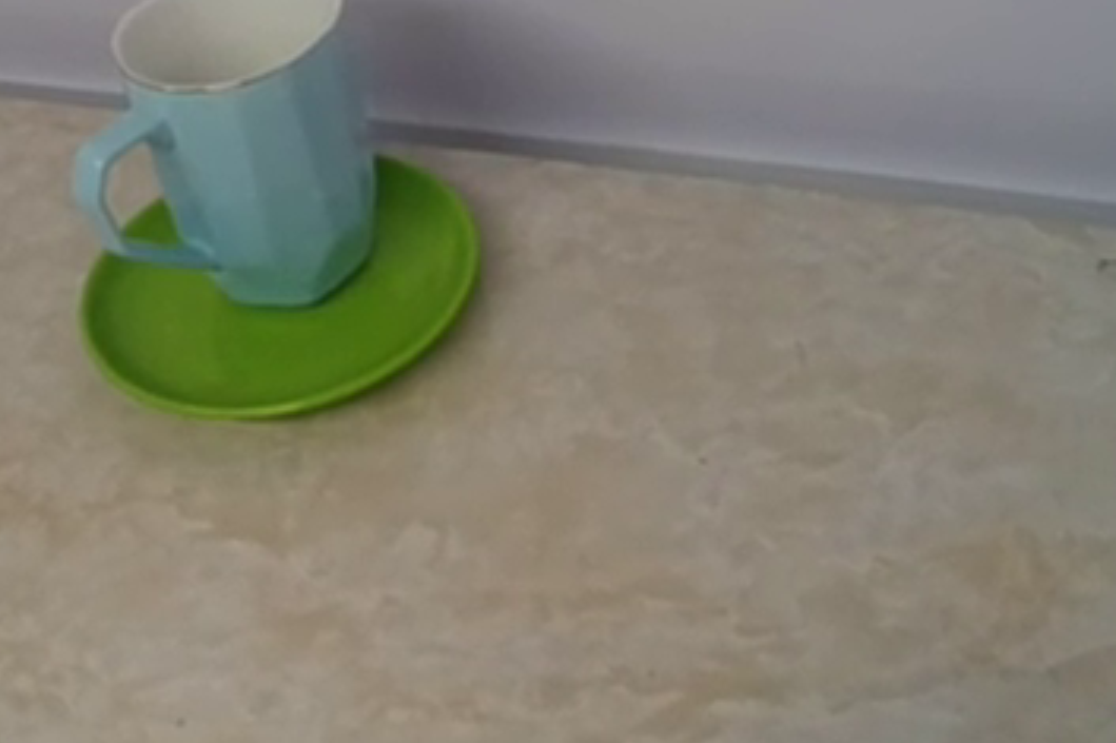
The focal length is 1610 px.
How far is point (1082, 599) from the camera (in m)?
0.438
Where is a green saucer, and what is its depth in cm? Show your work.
Pixel: (188, 352)
Edge pixels: (102, 369), (476, 240)
Size in the image = √((476 - 102)² + (369 - 240)²) = 396 px
Actual size ≈ 14.5 cm
Distance = focal length · actual size / size in the image = 1610 · 14.5 / 396 = 59.0 cm
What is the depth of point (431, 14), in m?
0.675
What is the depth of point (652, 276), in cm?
58.6
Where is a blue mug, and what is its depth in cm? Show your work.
Pixel: (238, 178)
Edge pixels: (102, 132), (365, 132)
Size in the image = 365 - 102 = 263 px
Actual size ≈ 9.4 cm
Distance = focal length · actual size / size in the image = 1610 · 9.4 / 263 = 57.5 cm
